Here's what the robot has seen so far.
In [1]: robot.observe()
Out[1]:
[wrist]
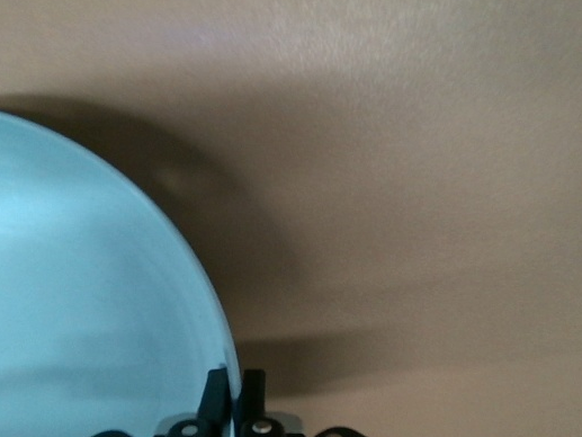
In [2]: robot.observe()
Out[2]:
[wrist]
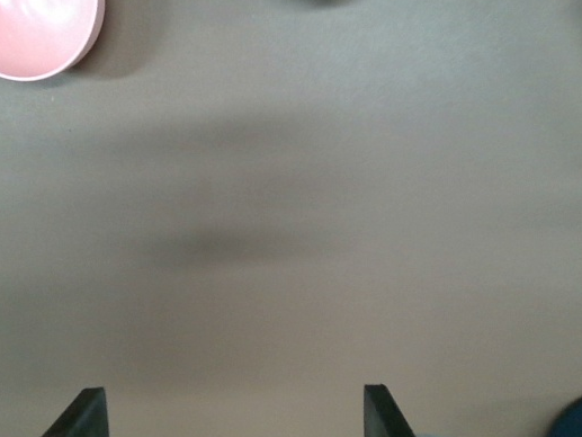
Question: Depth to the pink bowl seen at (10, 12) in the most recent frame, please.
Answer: Maybe 356 millimetres.

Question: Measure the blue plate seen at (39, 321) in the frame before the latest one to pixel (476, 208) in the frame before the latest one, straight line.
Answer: Close to 167 millimetres.

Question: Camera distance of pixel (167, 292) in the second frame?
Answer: Estimated at 443 millimetres.

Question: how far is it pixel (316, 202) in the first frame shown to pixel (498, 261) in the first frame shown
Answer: Roughly 70 millimetres in a straight line.

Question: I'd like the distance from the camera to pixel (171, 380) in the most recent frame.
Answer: Roughly 474 millimetres from the viewpoint.

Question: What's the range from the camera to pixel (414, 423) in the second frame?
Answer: The camera is 480 millimetres from pixel (414, 423) in the second frame.

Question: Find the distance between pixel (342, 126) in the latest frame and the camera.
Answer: I'd estimate 390 millimetres.

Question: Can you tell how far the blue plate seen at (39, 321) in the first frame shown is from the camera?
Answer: 159 millimetres or so.

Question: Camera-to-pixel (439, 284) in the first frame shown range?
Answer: Its depth is about 163 millimetres.

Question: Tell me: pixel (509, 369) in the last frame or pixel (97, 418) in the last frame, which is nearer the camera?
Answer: It's pixel (97, 418) in the last frame.

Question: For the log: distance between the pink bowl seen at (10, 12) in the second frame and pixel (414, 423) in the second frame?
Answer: It comes to 561 millimetres.

